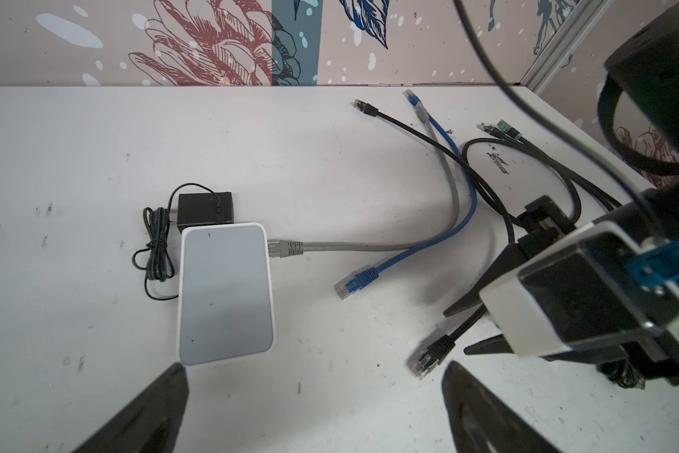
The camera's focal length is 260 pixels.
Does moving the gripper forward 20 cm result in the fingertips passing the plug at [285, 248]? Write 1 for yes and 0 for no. 1
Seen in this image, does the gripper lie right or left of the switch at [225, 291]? right
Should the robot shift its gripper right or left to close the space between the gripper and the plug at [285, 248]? left
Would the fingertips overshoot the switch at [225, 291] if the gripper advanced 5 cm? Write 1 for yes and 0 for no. 0
